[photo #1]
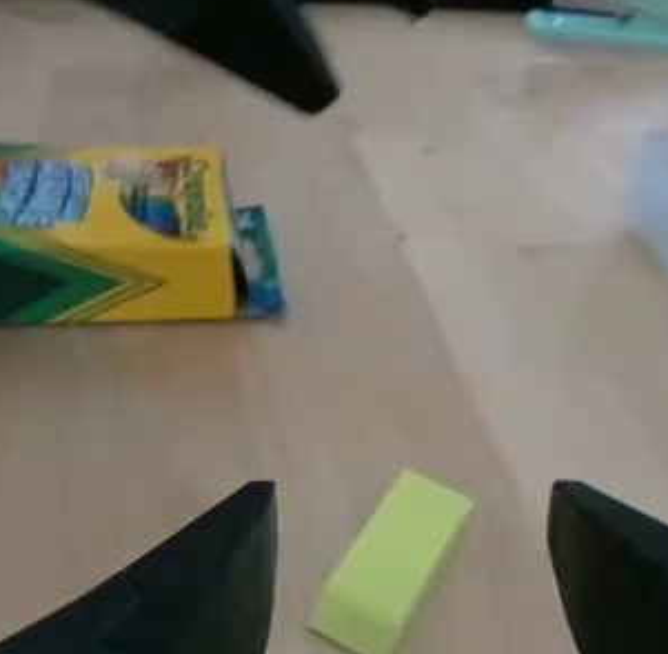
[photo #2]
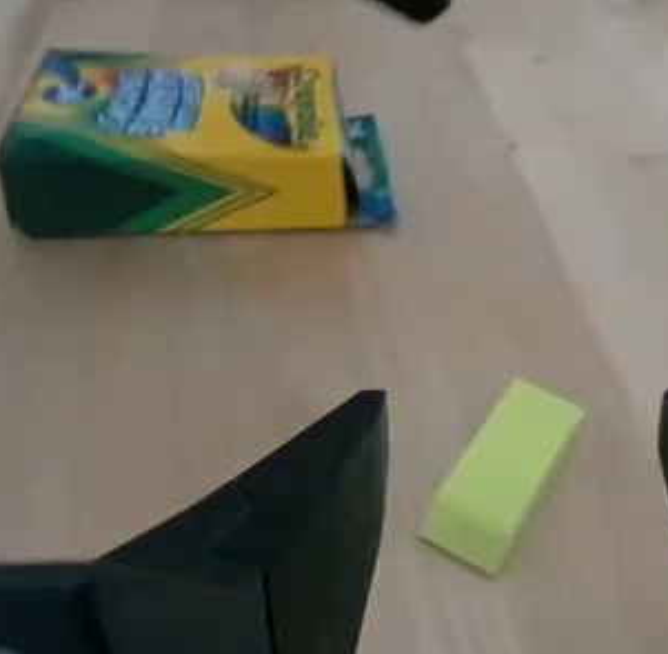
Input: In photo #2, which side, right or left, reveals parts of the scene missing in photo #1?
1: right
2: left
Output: 2
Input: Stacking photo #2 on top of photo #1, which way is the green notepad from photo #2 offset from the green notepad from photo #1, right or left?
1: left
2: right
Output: 2
